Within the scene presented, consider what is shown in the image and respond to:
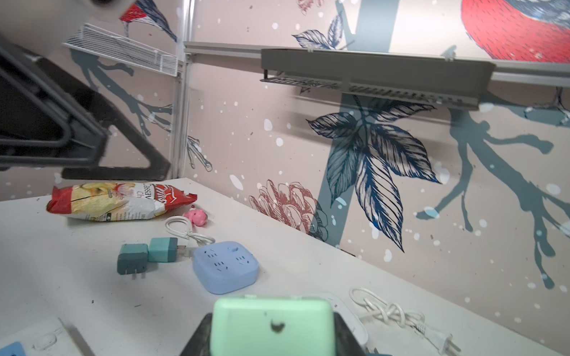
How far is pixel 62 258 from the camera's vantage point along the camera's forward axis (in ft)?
1.203

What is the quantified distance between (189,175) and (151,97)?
277mm

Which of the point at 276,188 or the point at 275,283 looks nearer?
the point at 275,283

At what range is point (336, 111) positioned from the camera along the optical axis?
0.626 m

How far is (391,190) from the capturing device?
0.579 meters

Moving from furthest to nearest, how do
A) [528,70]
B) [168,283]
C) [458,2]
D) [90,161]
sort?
[458,2] > [528,70] > [168,283] > [90,161]

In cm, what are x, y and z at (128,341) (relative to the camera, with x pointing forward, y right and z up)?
(26.9, -18.3, -18.0)

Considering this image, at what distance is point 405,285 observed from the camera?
52.1cm

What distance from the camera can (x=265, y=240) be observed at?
22.36 inches

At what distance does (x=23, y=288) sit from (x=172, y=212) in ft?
1.003

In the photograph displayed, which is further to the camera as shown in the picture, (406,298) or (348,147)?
(348,147)

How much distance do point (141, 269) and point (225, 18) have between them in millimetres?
706

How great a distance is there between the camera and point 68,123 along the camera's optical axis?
0.321 feet

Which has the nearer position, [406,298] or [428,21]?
[406,298]

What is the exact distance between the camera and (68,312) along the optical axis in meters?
0.284

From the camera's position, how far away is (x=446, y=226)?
1.747ft

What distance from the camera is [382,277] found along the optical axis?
529mm

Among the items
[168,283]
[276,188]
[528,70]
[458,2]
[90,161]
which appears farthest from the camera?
[276,188]

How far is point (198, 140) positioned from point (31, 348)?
70.7 cm

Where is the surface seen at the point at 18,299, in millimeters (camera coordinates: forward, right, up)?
(286, -338, -144)

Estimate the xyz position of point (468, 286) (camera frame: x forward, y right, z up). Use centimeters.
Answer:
(51.9, 38.0, -21.2)

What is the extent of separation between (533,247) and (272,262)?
0.485 m

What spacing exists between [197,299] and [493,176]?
0.577m
